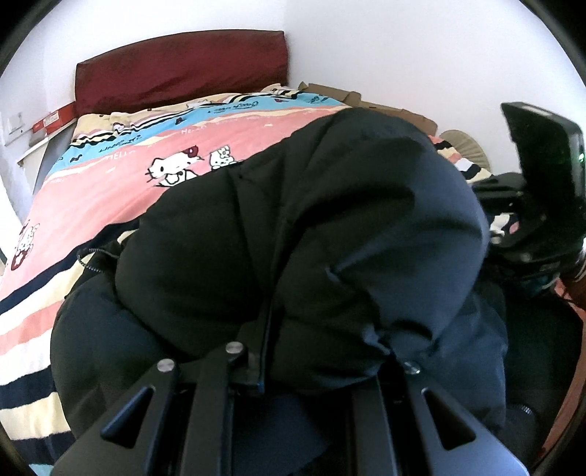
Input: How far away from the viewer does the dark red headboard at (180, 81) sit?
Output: ~0.960 metres
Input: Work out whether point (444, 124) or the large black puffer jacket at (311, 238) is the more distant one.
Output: point (444, 124)
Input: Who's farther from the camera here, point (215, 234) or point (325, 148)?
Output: point (215, 234)
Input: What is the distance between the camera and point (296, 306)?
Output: ~0.080 metres
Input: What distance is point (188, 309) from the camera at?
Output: ~0.111 metres
